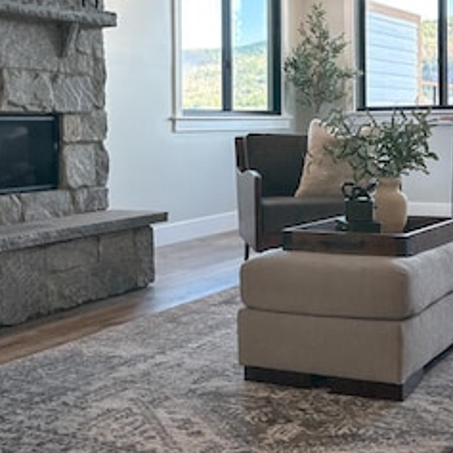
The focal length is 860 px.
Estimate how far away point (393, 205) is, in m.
3.135
